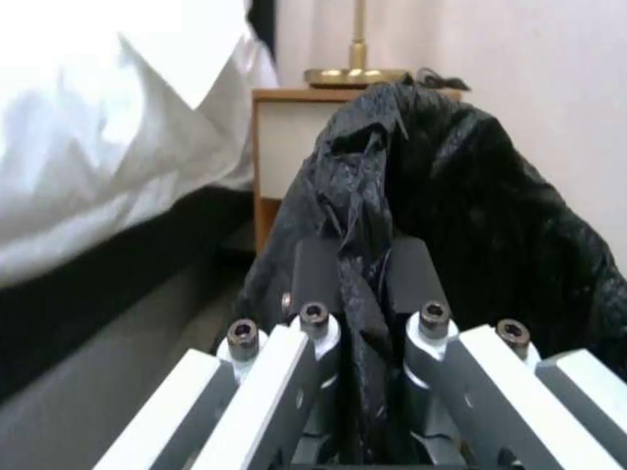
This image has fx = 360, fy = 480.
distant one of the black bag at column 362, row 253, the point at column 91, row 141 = point at column 91, row 141
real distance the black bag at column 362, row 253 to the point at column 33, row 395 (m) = 0.499
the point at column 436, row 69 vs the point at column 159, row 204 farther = point at column 436, row 69
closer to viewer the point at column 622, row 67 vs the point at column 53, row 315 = point at column 53, row 315
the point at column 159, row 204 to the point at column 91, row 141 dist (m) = 0.134
